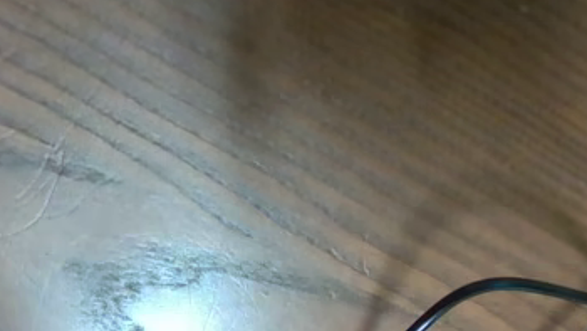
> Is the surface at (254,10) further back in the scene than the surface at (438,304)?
no
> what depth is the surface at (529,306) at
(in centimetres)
Somewhere near 18.1 centimetres.
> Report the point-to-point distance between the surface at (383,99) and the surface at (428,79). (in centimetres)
About 1.5 centimetres, straight-line.
